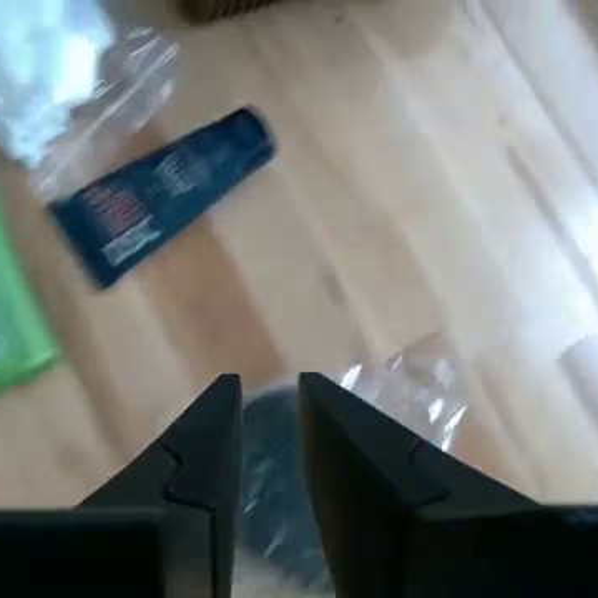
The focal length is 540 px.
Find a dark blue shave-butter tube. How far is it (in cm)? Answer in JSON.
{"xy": [122, 216], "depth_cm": 23.7}
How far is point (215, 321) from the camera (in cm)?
24.6
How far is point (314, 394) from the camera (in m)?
0.09
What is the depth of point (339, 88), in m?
0.29
